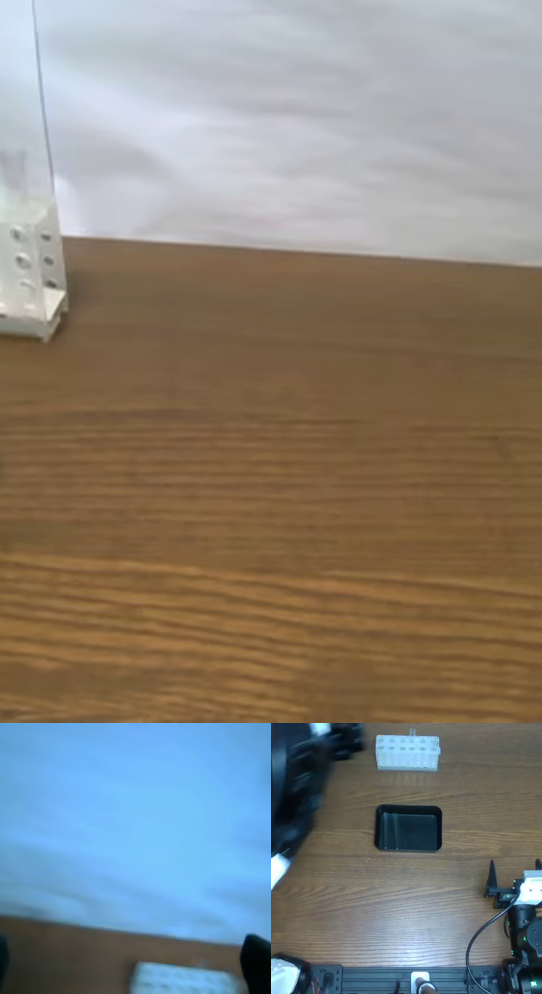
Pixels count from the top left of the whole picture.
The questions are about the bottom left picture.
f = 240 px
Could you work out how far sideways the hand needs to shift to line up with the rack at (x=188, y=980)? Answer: To be in line with the rack at (x=188, y=980), the fingertips should slide 11cm right.
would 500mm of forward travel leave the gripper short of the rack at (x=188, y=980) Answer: No.
